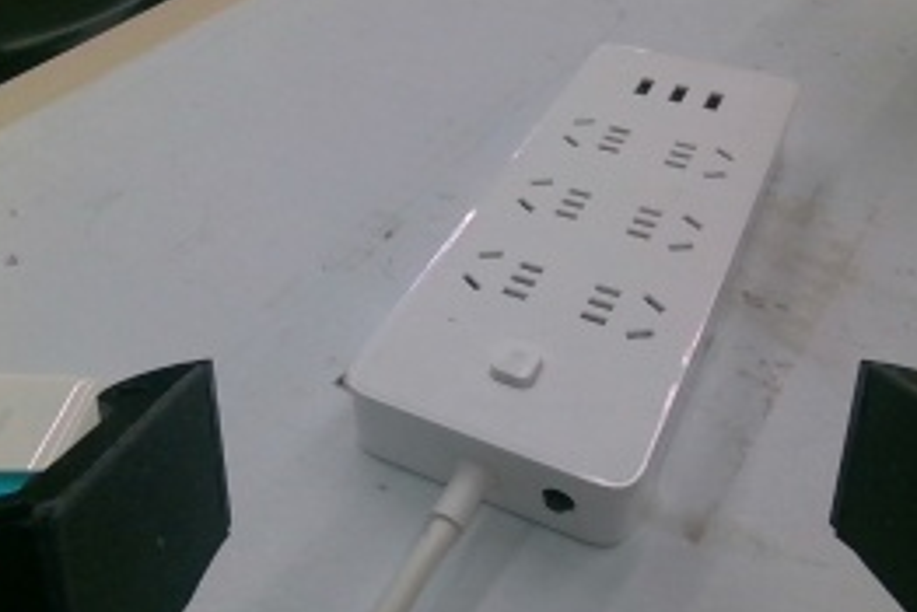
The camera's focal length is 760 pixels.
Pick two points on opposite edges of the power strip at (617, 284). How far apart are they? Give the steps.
Physical size ≈ 8.5 cm
Edges: (462, 221), (708, 321)
Size in pixels = √((708 - 462)² + (321 - 221)²) = 266 px
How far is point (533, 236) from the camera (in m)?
0.25
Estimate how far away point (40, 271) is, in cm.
29.2
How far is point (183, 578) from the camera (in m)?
0.09
